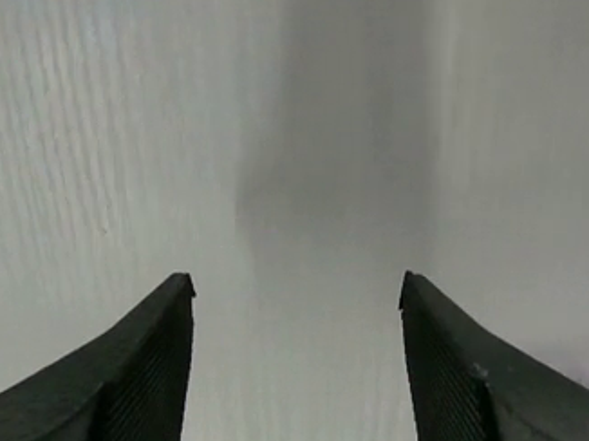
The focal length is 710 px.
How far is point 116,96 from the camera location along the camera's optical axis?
0.168 m

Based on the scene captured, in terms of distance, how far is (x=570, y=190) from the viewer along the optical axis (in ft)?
0.580

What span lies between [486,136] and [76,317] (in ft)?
0.386

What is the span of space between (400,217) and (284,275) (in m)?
0.034

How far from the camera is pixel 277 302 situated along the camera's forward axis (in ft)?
0.626

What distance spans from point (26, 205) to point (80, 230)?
0.049 ft

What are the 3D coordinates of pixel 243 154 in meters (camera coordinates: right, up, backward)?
(-0.013, 0.016, -0.173)

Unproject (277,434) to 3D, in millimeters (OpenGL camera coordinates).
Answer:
(-5, -62, -209)

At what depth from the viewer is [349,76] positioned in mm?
165

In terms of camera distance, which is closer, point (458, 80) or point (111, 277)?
point (458, 80)

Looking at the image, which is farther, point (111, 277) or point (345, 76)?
point (111, 277)

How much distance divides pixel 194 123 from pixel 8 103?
0.045m

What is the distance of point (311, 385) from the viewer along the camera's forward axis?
0.202m

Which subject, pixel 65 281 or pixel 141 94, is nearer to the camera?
pixel 141 94

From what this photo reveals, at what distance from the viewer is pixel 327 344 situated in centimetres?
19.6

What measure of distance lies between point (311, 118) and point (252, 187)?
0.076 ft

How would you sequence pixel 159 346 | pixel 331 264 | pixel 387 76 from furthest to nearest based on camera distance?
pixel 331 264 > pixel 387 76 > pixel 159 346

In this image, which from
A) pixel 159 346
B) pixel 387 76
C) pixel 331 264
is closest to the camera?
pixel 159 346

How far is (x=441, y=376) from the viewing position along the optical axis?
0.336 feet

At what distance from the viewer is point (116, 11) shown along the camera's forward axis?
0.159 metres

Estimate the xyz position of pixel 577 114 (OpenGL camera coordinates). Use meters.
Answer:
(0.068, 0.026, -0.169)

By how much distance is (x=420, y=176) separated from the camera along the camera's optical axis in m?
0.175

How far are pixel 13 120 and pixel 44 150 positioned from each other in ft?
0.033
